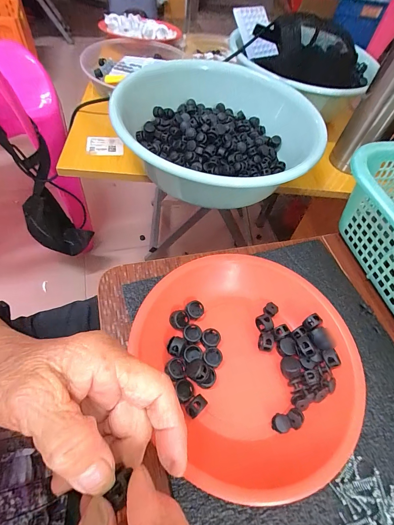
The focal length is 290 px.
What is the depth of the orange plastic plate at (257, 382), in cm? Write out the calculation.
Edges: (247, 255), (247, 506)
Actual size ≈ 22.8 cm
Apparent size = 506 − 255 = 251 px
Depth = focal length × actual size / apparent size = 290 × 22.8 / 251 = 26.3 cm
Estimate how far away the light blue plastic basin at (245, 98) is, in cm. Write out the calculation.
Edges: (112, 128), (326, 128)
Actual size ≈ 33.1 cm
Apparent size = 326 − 112 = 214 px
Depth = focal length × actual size / apparent size = 290 × 33.1 / 214 = 44.9 cm
